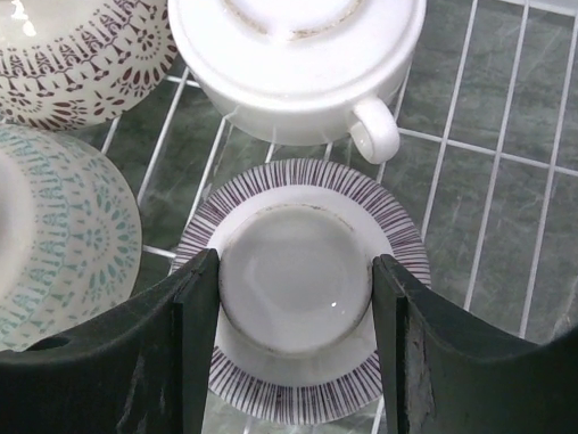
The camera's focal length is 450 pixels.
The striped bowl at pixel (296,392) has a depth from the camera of 0.15m.
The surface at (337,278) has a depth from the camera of 0.14m.
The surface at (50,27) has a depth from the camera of 0.19m.
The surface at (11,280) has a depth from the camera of 0.16m.
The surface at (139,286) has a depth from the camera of 0.25m.
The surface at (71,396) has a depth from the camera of 0.06m.
